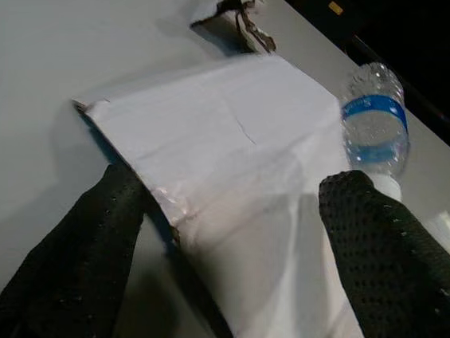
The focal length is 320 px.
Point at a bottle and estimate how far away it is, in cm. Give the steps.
Location: (375, 127)
Endpoints: (344, 135), (407, 129)
Size in the image = √((407 - 344)² + (135 - 129)²) = 63 px
True size ≈ 4.4 cm
Distance from the camera = focal length × true size / size in the image = 320 × 4.4 / 63 = 22.3 cm
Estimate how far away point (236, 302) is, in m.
0.091
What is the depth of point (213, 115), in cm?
13.2
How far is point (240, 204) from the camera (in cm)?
10.4
